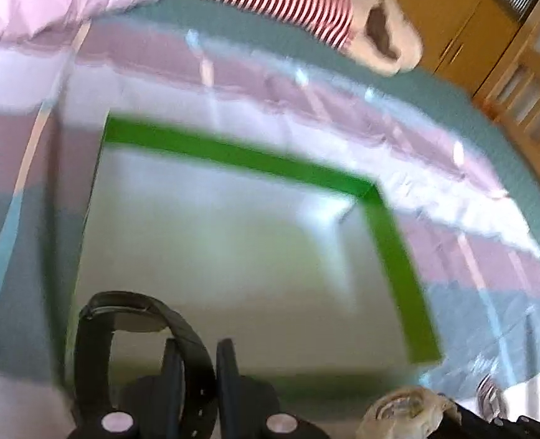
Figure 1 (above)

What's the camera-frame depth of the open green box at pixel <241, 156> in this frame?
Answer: 35 centimetres
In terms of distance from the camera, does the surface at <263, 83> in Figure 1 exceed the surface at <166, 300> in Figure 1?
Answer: yes
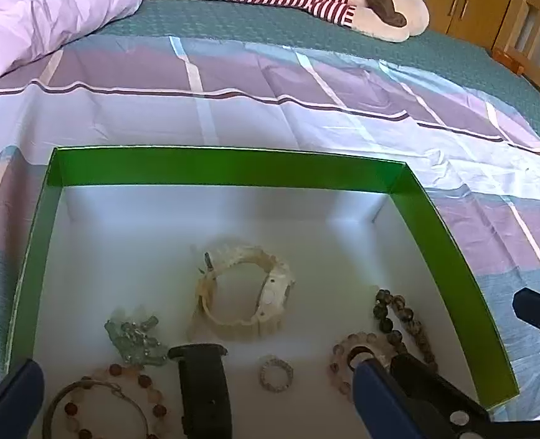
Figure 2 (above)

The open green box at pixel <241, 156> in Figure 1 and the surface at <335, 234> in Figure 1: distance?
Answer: 15 centimetres
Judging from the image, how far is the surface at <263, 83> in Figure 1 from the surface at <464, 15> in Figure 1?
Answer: 123 centimetres
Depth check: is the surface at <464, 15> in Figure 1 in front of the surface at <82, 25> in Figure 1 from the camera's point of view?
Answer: no
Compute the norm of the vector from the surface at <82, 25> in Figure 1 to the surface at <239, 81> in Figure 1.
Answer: 27 centimetres
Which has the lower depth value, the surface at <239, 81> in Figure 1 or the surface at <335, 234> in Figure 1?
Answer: the surface at <335, 234> in Figure 1
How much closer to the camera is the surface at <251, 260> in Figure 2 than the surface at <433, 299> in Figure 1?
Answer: 17 centimetres
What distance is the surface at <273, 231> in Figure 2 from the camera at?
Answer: 32 centimetres
